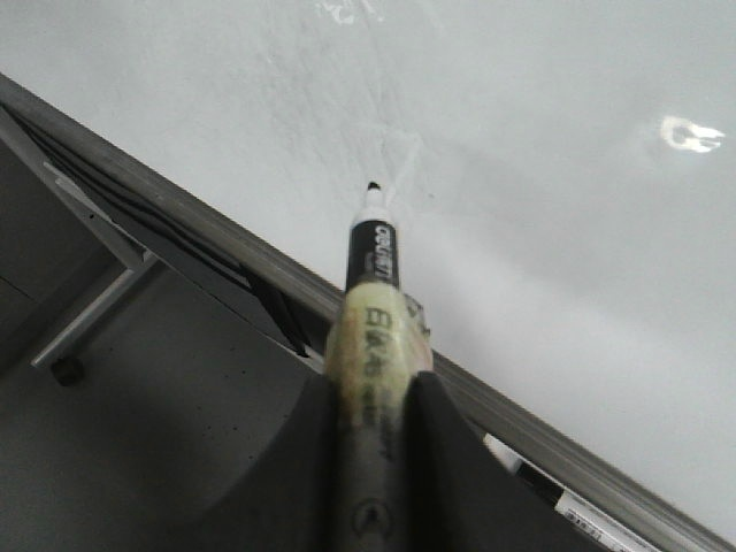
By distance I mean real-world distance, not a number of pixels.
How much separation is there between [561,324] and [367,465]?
0.521ft

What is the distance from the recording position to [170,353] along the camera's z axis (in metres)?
1.263

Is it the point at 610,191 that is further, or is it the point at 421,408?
the point at 610,191

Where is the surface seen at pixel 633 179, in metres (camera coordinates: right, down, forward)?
(0.095, -0.031, 0.206)

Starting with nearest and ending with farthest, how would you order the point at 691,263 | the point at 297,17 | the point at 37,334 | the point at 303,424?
1. the point at 303,424
2. the point at 691,263
3. the point at 297,17
4. the point at 37,334

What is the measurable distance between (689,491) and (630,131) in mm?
142

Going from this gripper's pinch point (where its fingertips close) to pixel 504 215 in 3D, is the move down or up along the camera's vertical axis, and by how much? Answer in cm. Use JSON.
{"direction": "up", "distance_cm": 5.2}

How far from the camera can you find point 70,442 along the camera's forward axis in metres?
1.202

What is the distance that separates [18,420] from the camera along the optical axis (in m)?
1.243

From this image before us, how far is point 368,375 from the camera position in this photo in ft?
0.373

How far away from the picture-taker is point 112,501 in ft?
3.691

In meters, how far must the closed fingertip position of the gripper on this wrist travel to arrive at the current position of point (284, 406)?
1.091

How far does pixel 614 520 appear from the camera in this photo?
0.239 metres

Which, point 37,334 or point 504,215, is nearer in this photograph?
point 504,215

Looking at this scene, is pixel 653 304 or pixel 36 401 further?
pixel 36 401

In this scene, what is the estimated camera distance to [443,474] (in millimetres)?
79

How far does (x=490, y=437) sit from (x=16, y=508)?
123.8 centimetres

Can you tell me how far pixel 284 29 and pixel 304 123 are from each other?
4.4 cm

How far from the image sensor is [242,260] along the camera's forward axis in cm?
32.6

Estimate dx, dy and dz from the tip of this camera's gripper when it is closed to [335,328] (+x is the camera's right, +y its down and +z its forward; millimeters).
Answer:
(-9, -17, 15)

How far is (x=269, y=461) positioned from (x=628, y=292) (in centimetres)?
17.7

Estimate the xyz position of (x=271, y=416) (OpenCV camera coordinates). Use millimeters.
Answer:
(-206, 312, 1154)

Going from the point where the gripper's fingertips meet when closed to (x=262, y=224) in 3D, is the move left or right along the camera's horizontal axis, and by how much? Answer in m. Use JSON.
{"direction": "left", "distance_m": 0.062}

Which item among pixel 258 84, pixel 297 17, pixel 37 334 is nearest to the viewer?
pixel 297 17

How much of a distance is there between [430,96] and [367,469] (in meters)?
0.180

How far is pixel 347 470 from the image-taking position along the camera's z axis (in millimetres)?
97

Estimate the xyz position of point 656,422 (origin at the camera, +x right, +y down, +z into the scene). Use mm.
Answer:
(112, 62, 224)
